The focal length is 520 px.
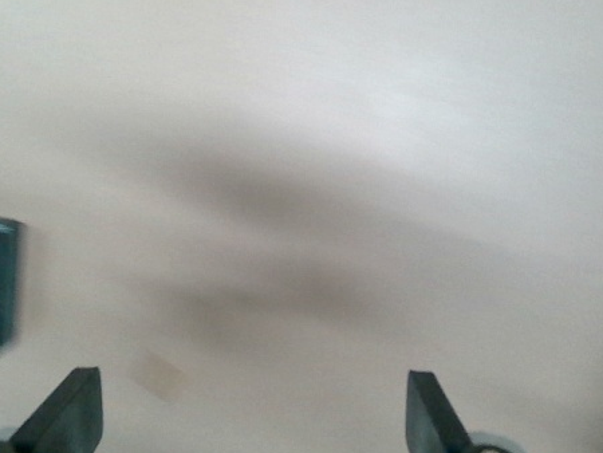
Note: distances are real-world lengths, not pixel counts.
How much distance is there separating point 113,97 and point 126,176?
47mm

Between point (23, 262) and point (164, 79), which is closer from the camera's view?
point (164, 79)

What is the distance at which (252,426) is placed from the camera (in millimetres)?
327

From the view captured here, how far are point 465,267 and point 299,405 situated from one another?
13.0 cm

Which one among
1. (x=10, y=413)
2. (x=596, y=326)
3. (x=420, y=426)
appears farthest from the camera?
(x=10, y=413)

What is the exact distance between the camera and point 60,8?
0.290 m

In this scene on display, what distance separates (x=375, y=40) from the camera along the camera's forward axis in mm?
282

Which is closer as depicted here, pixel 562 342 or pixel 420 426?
pixel 420 426

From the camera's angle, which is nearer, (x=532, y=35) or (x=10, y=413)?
(x=532, y=35)

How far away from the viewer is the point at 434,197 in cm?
29.5

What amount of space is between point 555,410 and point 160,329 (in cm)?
24.0

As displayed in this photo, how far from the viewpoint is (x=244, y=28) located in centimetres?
28.5

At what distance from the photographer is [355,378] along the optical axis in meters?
0.317

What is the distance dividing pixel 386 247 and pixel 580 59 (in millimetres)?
147

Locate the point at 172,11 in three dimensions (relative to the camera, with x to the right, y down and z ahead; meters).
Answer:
(-0.074, -0.123, 0.286)

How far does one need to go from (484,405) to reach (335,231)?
13.7cm

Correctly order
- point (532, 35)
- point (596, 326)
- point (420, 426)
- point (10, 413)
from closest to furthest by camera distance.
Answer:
1. point (420, 426)
2. point (532, 35)
3. point (596, 326)
4. point (10, 413)

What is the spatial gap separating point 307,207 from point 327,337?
0.079m

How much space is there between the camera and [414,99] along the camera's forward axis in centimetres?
28.7

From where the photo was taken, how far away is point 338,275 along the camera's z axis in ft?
1.007

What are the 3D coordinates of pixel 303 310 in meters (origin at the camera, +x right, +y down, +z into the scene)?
(0.001, 0.049, 0.312)

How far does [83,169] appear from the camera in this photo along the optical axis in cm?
30.6

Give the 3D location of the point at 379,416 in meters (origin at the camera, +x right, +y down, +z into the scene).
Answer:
(0.047, 0.114, 0.320)
